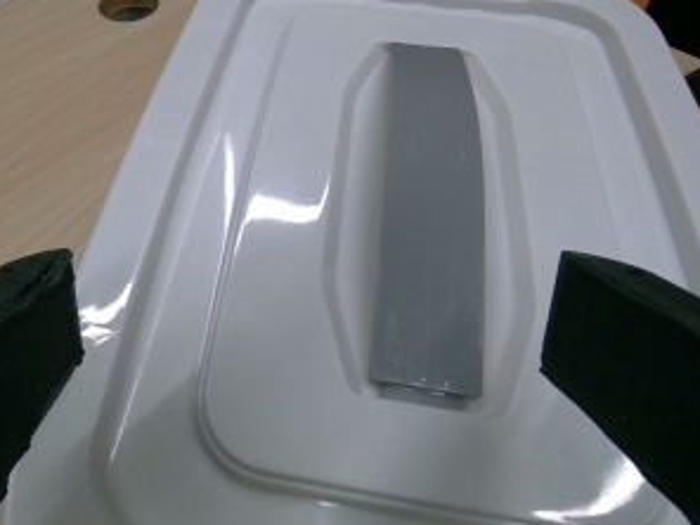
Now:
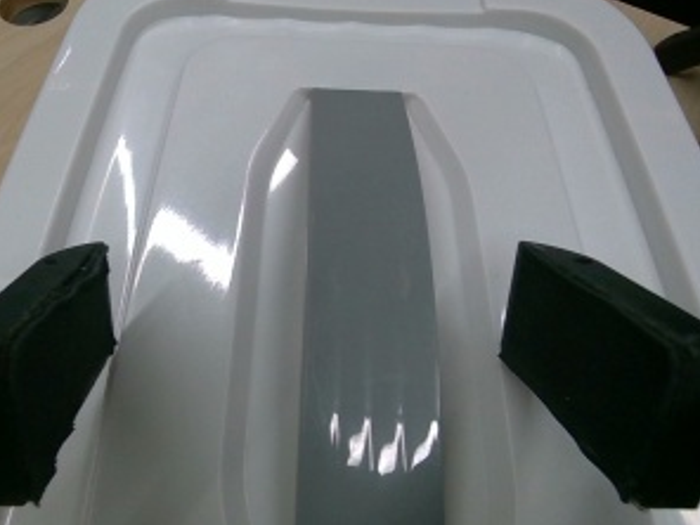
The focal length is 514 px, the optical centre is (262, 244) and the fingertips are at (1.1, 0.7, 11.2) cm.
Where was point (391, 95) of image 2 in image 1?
[453, 51]
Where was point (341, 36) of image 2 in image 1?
[414, 11]
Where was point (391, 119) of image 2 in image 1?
[454, 70]
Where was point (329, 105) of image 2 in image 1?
[404, 52]
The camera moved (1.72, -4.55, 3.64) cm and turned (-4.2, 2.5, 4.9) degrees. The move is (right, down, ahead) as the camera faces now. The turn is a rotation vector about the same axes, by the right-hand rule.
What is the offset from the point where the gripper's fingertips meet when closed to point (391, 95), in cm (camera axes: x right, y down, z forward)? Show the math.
Match in image 1: (453, 51)
Lens distortion: small
Corrected for the turn = (453, 51) rotated by (4.2, -2.5, -4.9) degrees = (415, -5)
Disparity in y = -5 - 95 = -100 px
Pixels from centre = -5 - 244 = -249 px
Depth = (focal length * move down - pixels from centre * move ahead) / disparity = (514 * (-4.55) - (-249) * 3.64) / (-100) = (-2338.7 - (-906.36)) / (-100) = -1432.34 / (-100) = 14.3 cm
Right of the camera = (x - centre x) * depth / focal length = (391 - 262) * 14.3 / 514 = 3.6 cm
Down from the camera = (y - centre y) * depth / focal length = (95 - 244) * 14.3 / 514 = -4.1 cm
From the fingertips = (right, down, depth) - fingertips = (3.6, -4.1, 14.3) - (1.1, 0.7, 11.2) = (2.5, -4.8, 3.1) cm
Between the fingers? no
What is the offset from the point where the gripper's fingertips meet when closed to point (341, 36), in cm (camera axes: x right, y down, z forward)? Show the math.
Match in image 1: (414, 11)
Lens distortion: small
Corrected for the turn = (414, 11) rotated by (4.2, -2.5, -4.9) degrees = (373, -45)
Disparity in y = -45 - 36 = -81 px
Pixels from centre = -45 - 244 = -289 px
Depth = (focal length * move down - pixels from centre * move ahead) / disparity = (514 * (-4.55) - (-289) * 3.64) / (-81) = (-2338.7 - (-1051.96)) / (-81) = -1286.74 / (-81) = 15.9 cm
Right of the camera = (x - centre x) * depth / focal length = (341 - 262) * 15.9 / 514 = 2.4 cm
Down from the camera = (y - centre y) * depth / focal length = (36 - 244) * 15.9 / 514 = -6.4 cm
From the fingertips = (right, down, depth) - fingertips = (2.4, -6.4, 15.9) - (1.1, 0.7, 11.2) = (1.3, -7.1, 4.7) cm
Between the fingers? no
